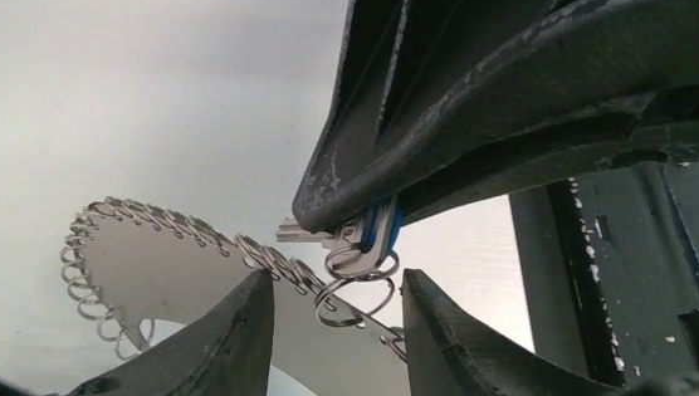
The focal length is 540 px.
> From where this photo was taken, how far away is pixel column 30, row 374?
25.2cm
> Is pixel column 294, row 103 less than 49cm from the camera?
yes
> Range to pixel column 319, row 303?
14.8cm
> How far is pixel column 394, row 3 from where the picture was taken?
12.8cm
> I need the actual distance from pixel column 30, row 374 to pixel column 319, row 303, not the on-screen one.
18.6cm
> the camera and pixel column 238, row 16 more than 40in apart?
no
